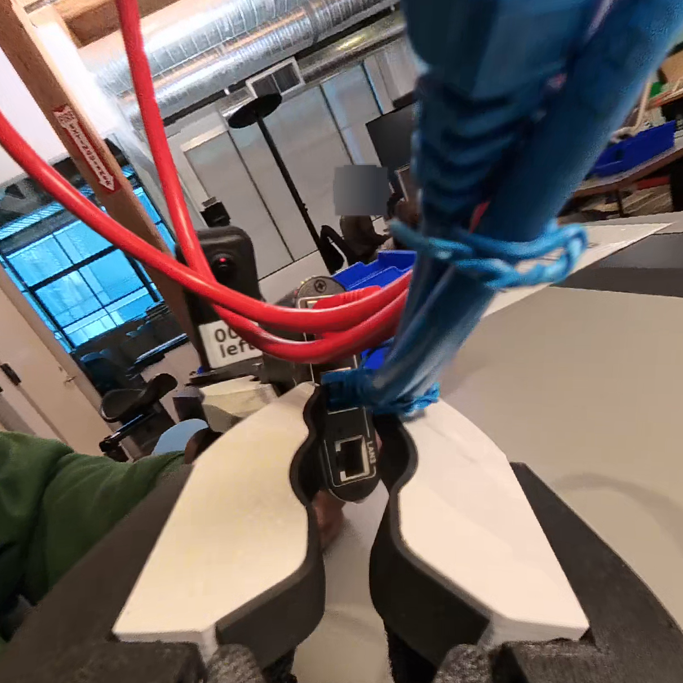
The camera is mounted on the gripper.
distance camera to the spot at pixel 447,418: 0.11m
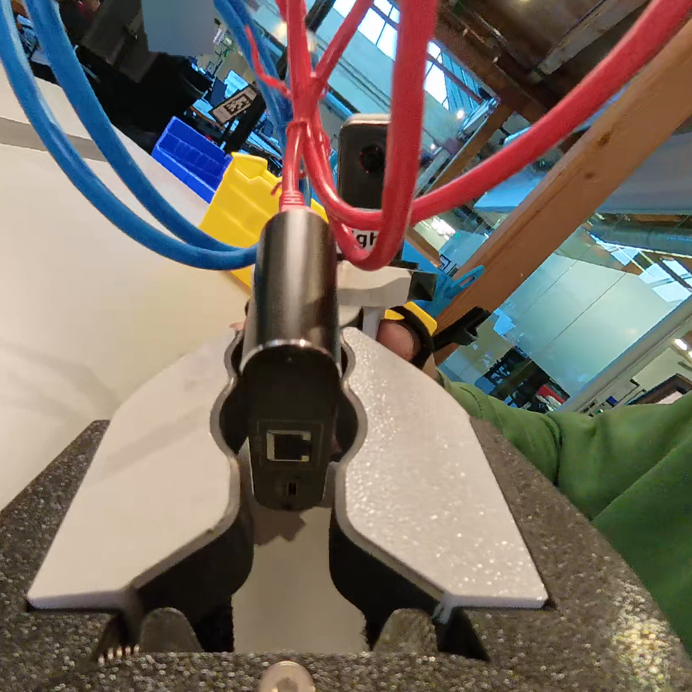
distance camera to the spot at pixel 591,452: 0.43m
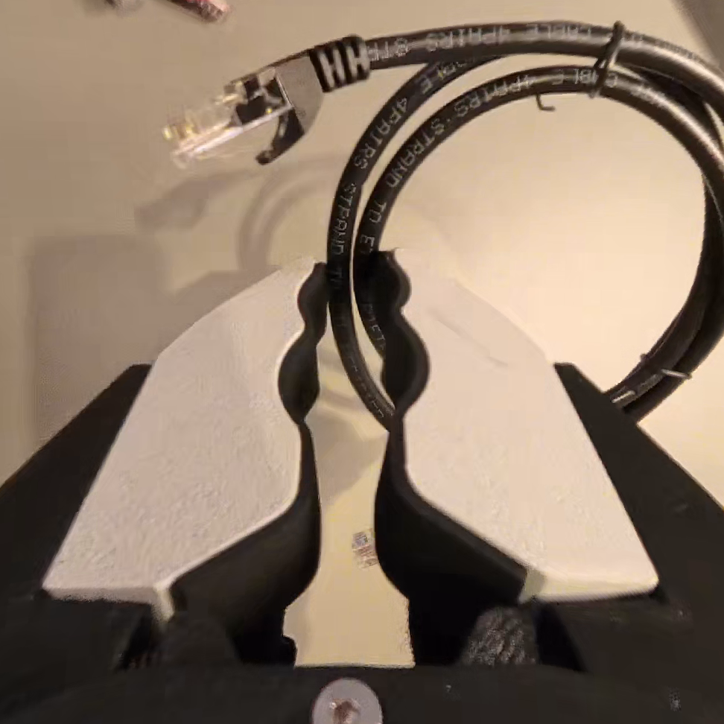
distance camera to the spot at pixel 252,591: 0.07m
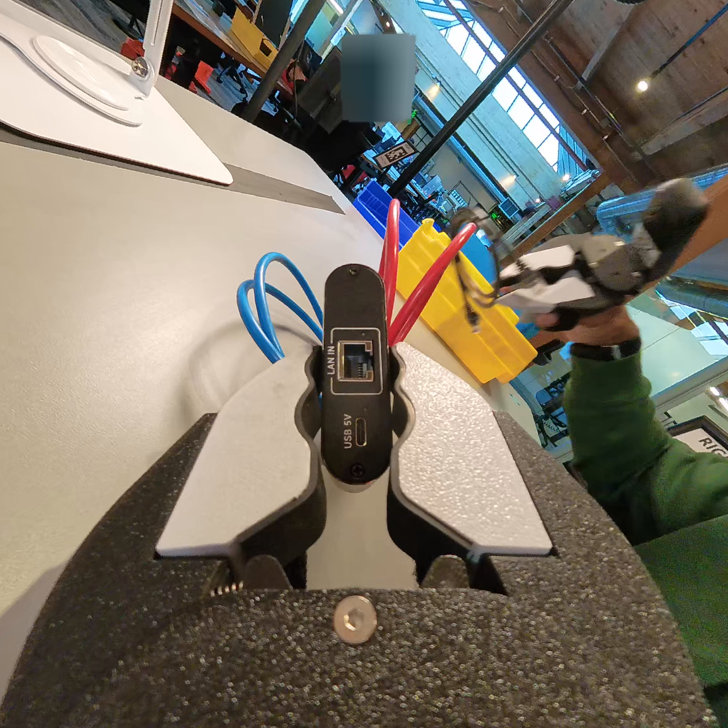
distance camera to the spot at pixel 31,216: 0.17m
